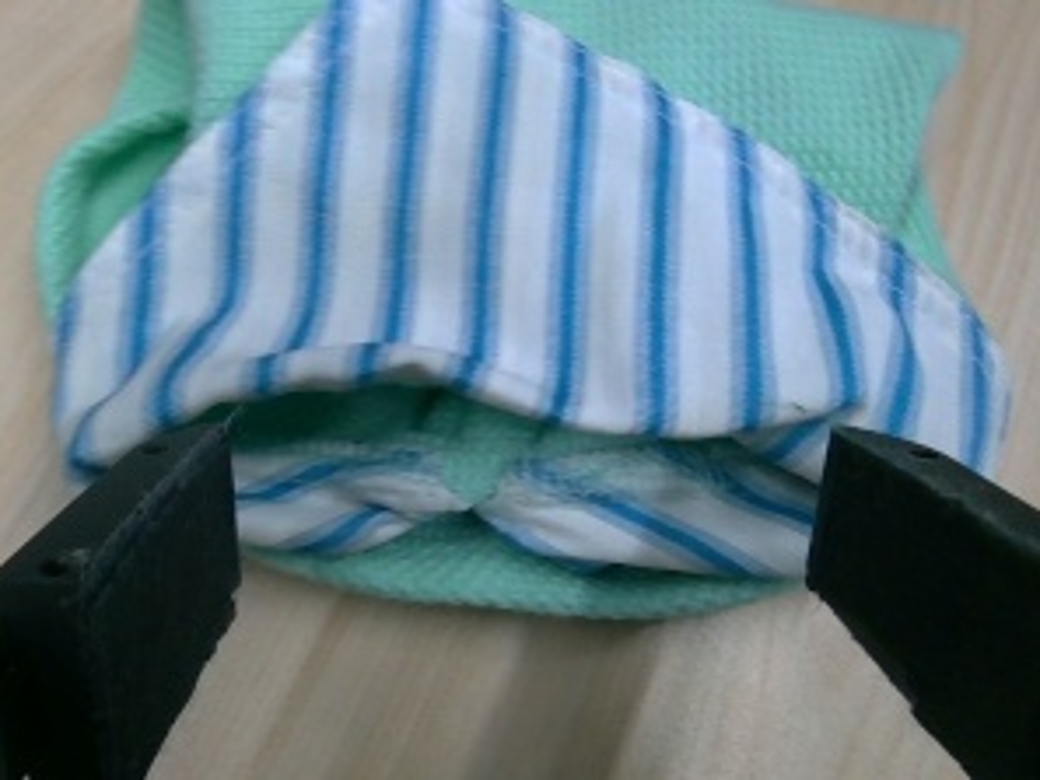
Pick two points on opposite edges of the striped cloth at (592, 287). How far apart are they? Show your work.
True size ≈ 15.6 cm
Edge pixels: (88, 261), (969, 307)
Apparent size = √((969 − 88)² + (307 − 261)²) = 882 px
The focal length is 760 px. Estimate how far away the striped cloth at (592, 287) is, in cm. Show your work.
Distance = focal length × true size ÷ apparent size = 760 × 15.6 ÷ 882 = 13.4 cm
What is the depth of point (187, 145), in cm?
14.4
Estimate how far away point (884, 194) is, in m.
0.157
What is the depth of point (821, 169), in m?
0.158
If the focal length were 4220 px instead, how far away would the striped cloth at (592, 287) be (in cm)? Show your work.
Distance = focal length × true size ÷ apparent size = 4220 × 15.6 ÷ 882 = 74.6 cm
